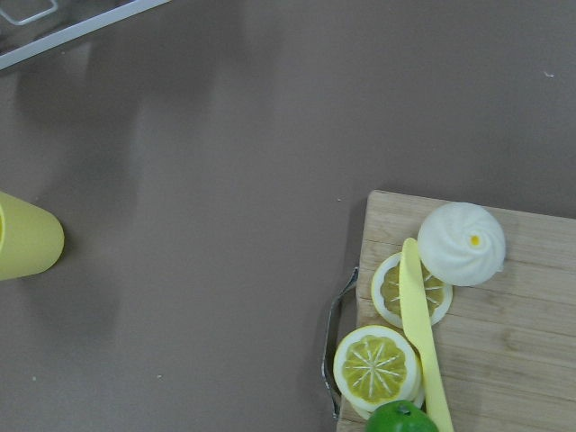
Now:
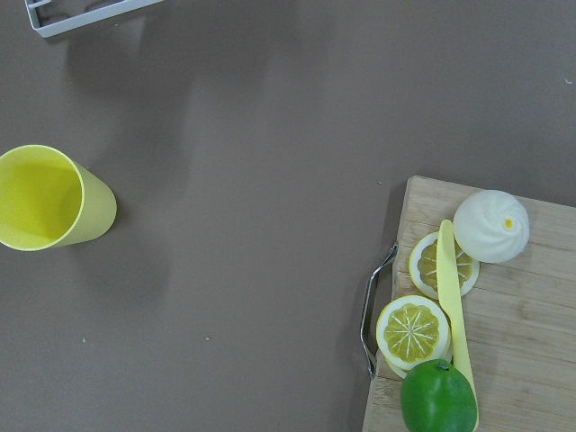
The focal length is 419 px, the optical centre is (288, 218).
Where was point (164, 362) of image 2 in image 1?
[111, 404]
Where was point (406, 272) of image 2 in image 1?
[368, 298]
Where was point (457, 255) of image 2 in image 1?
[425, 277]
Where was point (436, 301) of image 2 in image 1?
[401, 331]
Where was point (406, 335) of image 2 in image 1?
[368, 371]
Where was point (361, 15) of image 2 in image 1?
[314, 22]
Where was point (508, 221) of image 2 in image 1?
[474, 238]
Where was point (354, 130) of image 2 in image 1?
[309, 145]
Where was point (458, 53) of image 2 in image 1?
[422, 53]
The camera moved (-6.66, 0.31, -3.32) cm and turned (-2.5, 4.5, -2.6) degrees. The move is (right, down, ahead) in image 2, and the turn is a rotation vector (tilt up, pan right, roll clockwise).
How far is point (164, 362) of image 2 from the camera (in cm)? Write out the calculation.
Same point in image 1: (111, 404)
Lens distortion: small
Without the rotation = (111, 404) rotated by (2.5, -4.5, 2.6) degrees = (66, 380)
Disparity in x = 66 - 164 = -98 px
Pixels from centre = 66 - 288 = -222 px
Depth = (focal length * move right - pixels from centre * move ahead) / disparity = (419 * (-6.66) - (-222) * (-3.32)) / (-98) = (-2790.54 - 737.04) / (-98) = -3527.58 / (-98) = 36.0 cm
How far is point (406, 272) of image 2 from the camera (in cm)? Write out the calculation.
Same point in image 1: (368, 298)
Lens distortion: small
Without the rotation = (368, 298) rotated by (2.5, -4.5, 2.6) degrees = (331, 281)
Disparity in x = 331 - 406 = -75 px
Pixels from centre = 331 - 288 = 43 px
Depth = (focal length * move right - pixels from centre * move ahead) / disparity = (419 * (-6.66) - 43 * (-3.32)) / (-75) = (-2790.54 - (-142.76)) / (-75) = -2647.78 / (-75) = 35.3 cm
